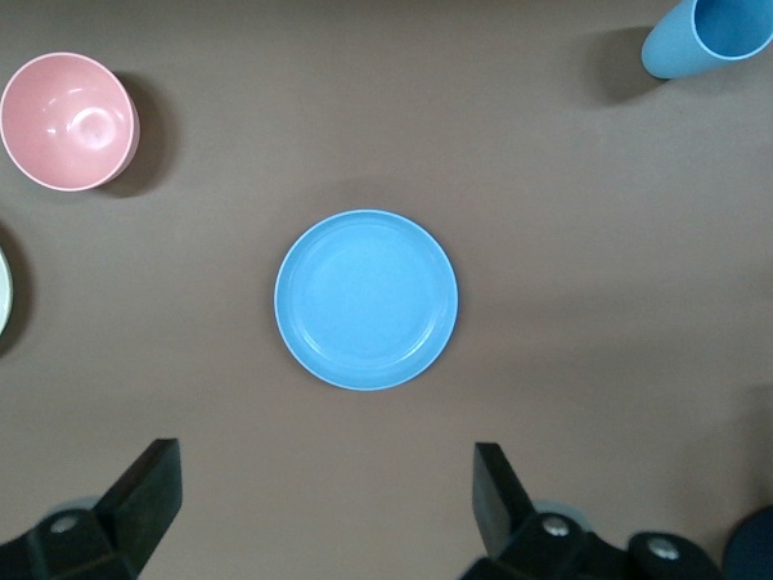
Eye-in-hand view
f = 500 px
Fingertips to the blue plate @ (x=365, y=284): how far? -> Around 0.394 m
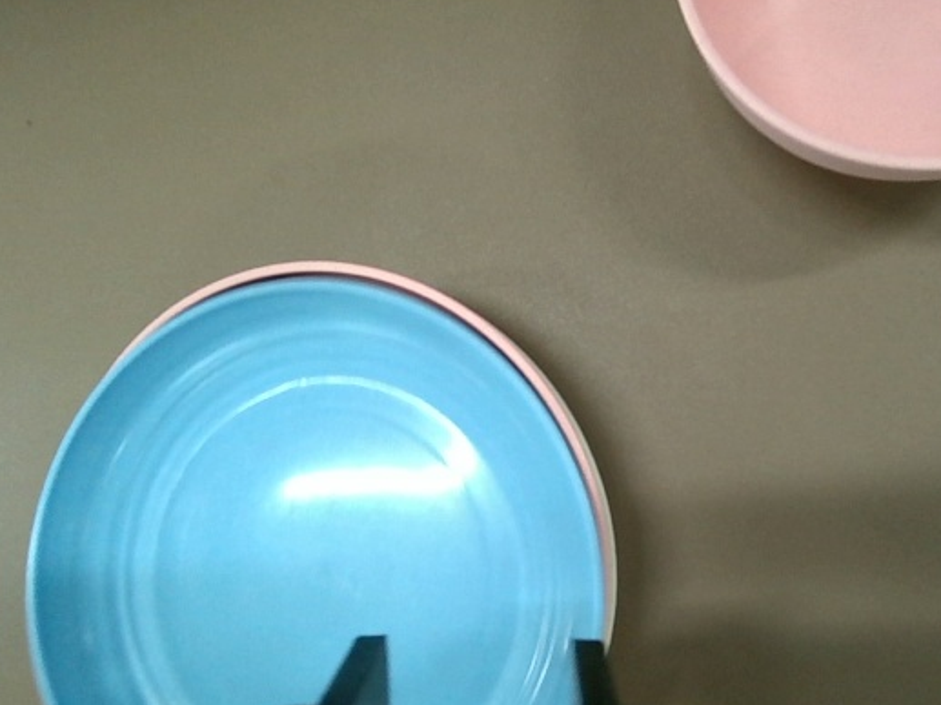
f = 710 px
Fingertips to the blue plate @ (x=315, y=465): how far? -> Around 0.120 m
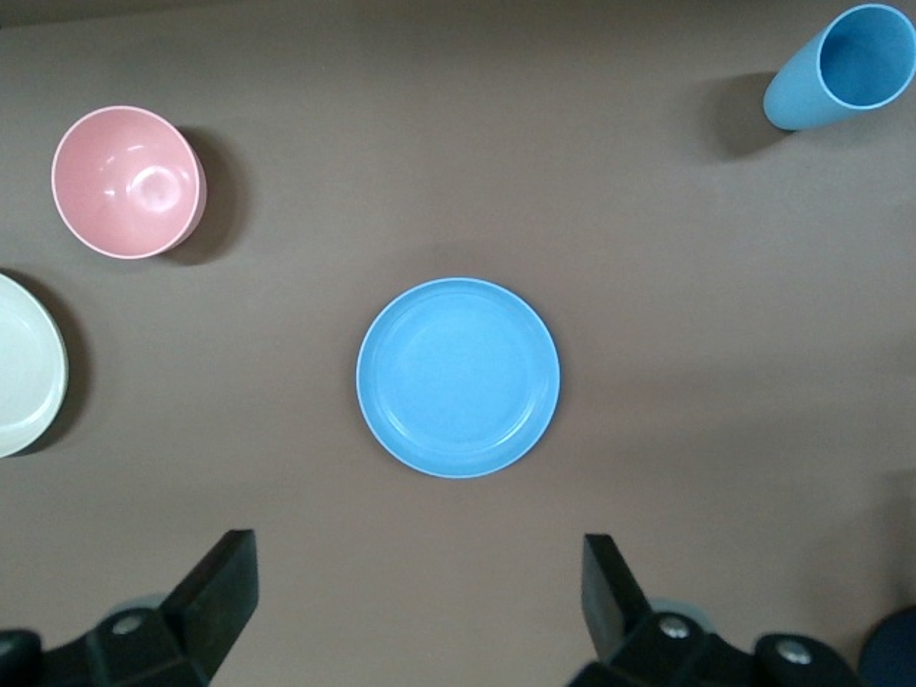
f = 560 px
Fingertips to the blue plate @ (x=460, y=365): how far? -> Around 0.395 m
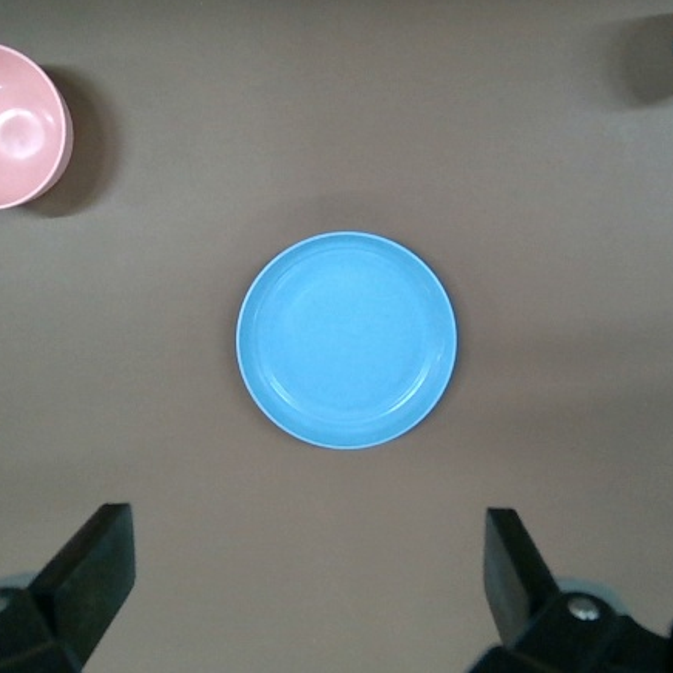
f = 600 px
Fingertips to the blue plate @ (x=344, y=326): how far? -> Around 0.393 m
